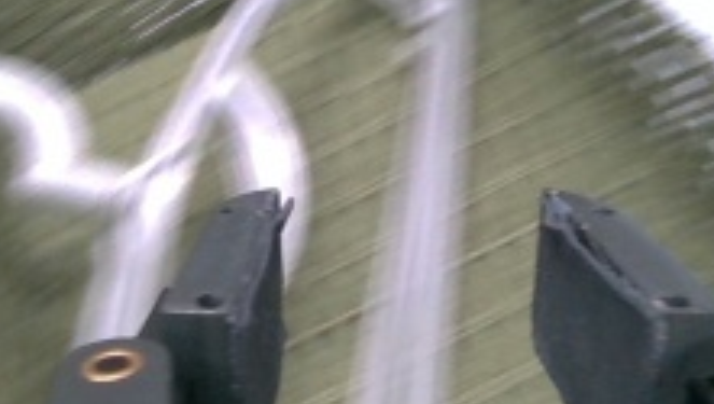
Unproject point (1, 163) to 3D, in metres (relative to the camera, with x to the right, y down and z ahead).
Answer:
(-0.164, -0.018, 0.315)

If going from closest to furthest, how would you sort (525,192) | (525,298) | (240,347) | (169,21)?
(240,347) → (525,298) → (525,192) → (169,21)

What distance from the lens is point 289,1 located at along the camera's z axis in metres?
0.35

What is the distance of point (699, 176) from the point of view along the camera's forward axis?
0.25 meters

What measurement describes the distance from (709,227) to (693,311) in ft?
0.65

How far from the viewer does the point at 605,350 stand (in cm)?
8.4

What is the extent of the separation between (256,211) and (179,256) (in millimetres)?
196

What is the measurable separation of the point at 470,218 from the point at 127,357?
0.21 metres

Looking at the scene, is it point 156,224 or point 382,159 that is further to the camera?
point 382,159

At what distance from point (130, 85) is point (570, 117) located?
20.4cm

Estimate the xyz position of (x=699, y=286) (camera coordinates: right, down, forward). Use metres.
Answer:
(0.037, 0.009, 0.077)

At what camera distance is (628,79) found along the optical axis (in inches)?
10.32

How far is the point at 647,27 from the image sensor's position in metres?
0.24

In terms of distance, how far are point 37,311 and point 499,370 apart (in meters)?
0.18

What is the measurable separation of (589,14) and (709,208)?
8.3cm

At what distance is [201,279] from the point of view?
0.08m

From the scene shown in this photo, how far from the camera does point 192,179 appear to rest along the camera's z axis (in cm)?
30.1

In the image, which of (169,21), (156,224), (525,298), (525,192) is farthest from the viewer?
(169,21)

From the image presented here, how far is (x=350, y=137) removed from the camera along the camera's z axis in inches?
11.73

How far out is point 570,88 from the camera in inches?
11.40

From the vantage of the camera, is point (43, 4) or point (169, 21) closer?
point (43, 4)

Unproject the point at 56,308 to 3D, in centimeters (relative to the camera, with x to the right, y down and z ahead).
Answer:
(-12.3, 4.4, 28.1)

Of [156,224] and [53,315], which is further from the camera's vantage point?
[53,315]
